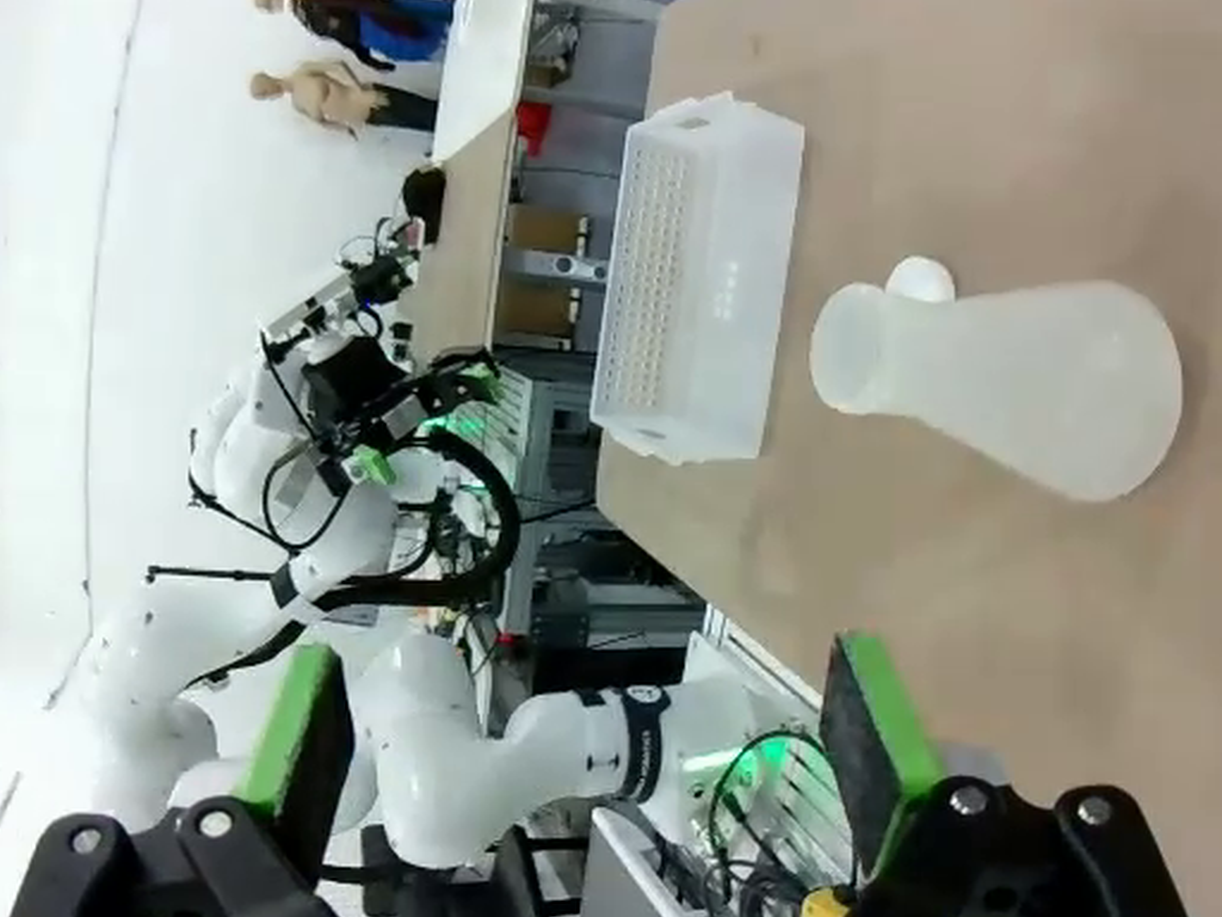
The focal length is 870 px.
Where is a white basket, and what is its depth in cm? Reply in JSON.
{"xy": [707, 390], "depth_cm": 64.0}
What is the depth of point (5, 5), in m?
3.376
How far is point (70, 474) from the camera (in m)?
3.939
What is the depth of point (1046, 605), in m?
0.385
